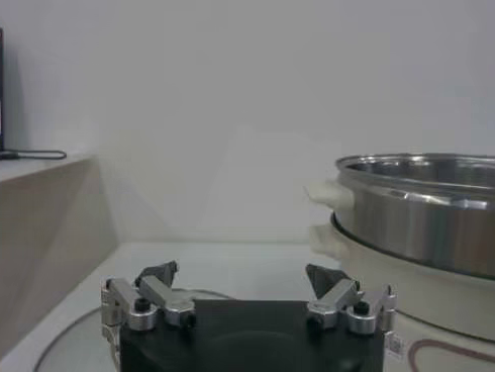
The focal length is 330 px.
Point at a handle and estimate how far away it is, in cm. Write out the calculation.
Pixel: (327, 193)
Edges: (307, 195), (353, 195)
Apparent size = 353 - 307 = 46 px
Actual size ≈ 4.8 cm
Depth = focal length * actual size / apparent size = 330 * 4.8 / 46 = 34.4 cm
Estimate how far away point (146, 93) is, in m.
0.713
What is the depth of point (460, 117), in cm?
65.3
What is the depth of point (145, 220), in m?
0.762
